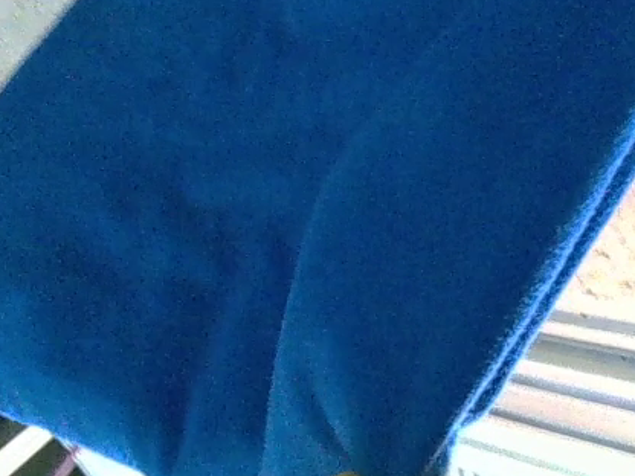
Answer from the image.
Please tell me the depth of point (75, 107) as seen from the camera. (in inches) Point (75, 107) lies at roughly 9.5 in from the camera.
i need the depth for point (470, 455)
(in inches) In camera coordinates, point (470, 455) has a depth of 13.5 in.
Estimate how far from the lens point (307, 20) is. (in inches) The estimated depth of point (307, 20) from the camera is 7.9 in.
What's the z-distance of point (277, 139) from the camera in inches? By my estimate, point (277, 139) is 7.9 in from the camera.
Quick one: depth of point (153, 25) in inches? The camera sees point (153, 25) at a depth of 9.2 in.
